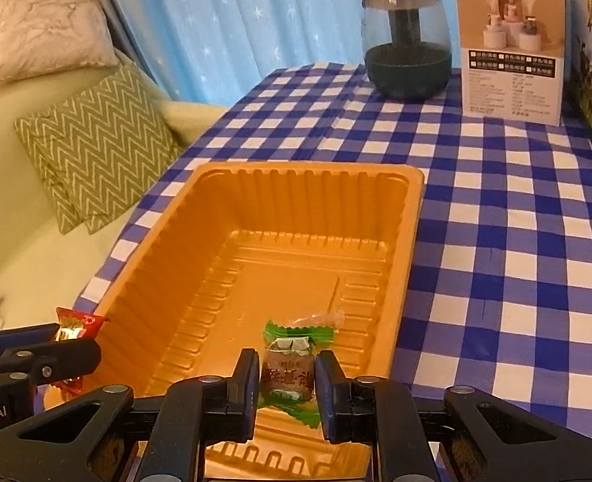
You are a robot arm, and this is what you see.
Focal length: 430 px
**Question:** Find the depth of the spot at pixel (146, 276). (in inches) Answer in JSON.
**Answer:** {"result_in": 13.2}

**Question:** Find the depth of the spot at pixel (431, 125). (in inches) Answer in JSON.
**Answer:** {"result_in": 20.4}

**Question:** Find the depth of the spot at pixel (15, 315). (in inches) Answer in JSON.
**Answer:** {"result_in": 36.8}

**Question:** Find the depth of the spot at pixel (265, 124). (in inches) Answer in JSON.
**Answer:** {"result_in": 23.7}

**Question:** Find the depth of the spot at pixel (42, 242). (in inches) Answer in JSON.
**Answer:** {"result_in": 44.6}

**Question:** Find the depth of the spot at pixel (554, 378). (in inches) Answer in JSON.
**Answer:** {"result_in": 9.9}

